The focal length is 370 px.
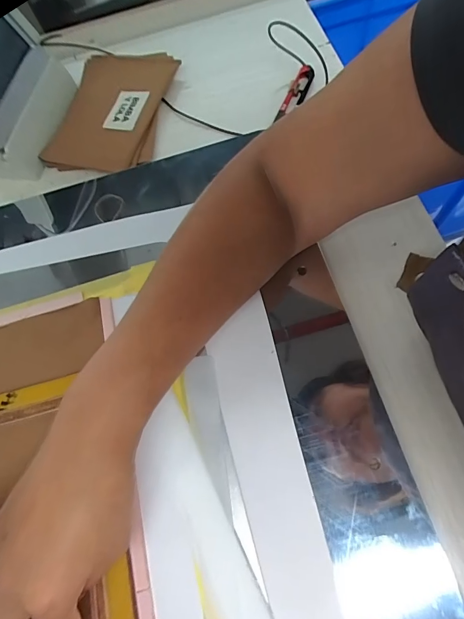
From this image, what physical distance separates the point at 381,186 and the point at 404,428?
17.6cm

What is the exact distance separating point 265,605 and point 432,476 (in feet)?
0.475

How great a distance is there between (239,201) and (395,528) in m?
0.248

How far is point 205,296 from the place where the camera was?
0.248 metres

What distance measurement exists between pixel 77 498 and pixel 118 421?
4.6 centimetres

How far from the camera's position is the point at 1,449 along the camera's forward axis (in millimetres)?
289

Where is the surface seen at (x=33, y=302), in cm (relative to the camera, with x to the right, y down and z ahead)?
(-18.2, -0.6, 33.7)

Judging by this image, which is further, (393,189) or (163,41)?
(163,41)

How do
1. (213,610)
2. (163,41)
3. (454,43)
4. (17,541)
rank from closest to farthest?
(454,43) → (17,541) → (213,610) → (163,41)

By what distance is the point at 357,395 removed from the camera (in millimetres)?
525

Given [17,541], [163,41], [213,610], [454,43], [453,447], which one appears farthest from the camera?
[163,41]

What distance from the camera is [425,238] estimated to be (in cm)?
33.5

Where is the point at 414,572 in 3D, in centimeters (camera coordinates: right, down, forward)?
(11.9, 17.0, 23.9)

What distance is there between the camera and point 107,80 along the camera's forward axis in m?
0.468

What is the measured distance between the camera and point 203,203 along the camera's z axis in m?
0.261

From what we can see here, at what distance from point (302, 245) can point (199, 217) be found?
0.091 meters

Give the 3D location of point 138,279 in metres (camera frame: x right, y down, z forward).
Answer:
(-0.085, -0.027, 0.333)

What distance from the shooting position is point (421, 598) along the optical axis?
233 millimetres

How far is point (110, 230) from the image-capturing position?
357 mm

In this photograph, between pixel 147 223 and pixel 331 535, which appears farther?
pixel 147 223

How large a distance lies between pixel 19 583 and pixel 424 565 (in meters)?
0.244

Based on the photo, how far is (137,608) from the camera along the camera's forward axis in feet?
0.808

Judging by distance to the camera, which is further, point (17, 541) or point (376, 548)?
point (376, 548)
